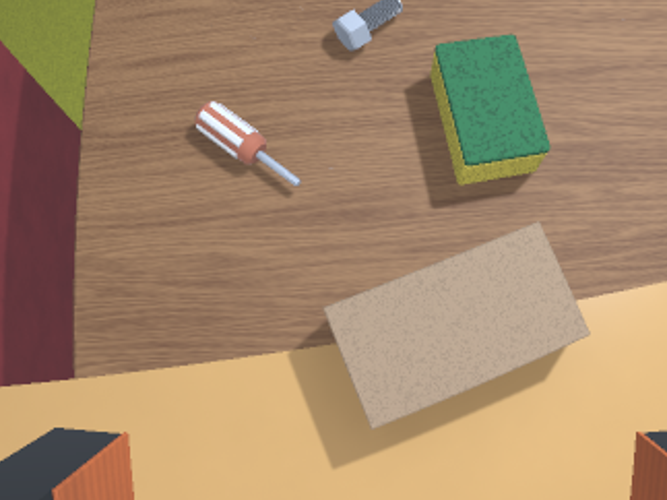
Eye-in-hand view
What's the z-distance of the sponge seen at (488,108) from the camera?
0.408 m.
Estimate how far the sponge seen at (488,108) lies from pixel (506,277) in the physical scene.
0.110 m.
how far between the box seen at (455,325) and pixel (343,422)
0.095 m.
